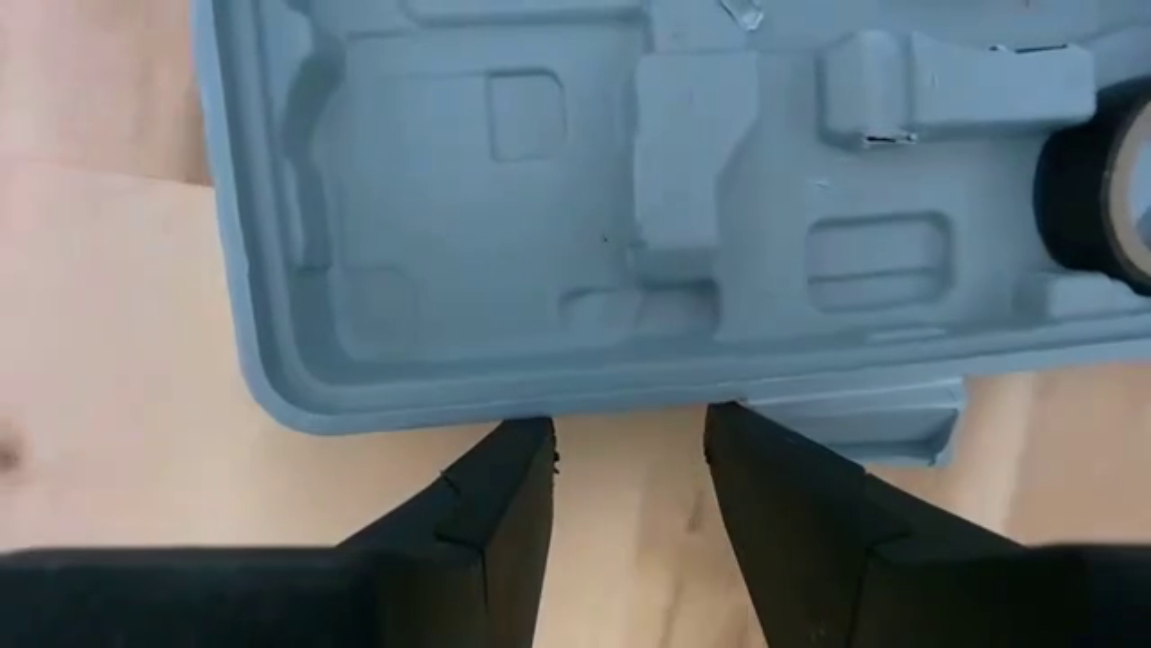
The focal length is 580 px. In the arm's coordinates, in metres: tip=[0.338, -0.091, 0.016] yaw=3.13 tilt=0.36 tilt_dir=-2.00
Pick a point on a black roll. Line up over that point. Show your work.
Black roll: pixel (1106, 188)
Where the gripper would land: (615, 416)
Gap right in the picture ≈ 0.087 m
Gap up in the picture ≈ 0.046 m
Picture right, in the arm's axes = (cos(yaw), sin(yaw)) = (cos(3.13), sin(3.13)) = (-1.000, 0.012)
Picture up, in the arm's axes = (-sin(yaw), cos(yaw)) = (-0.012, -1.000)
Move = gap right · picture right + gap up · picture up = 0.087 · (-1.000, 0.012) + 0.046 · (-0.012, -1.000) = (-0.088, -0.045) m
Target = tip + move = (0.338, -0.091) + (-0.088, -0.045) = (0.250, -0.136) m
Distance to move = √((-0.088)² + (-0.045)²) = 0.099 m
Lined up already (within 0.02 m)? 0.099 ≥ 0.02, so no
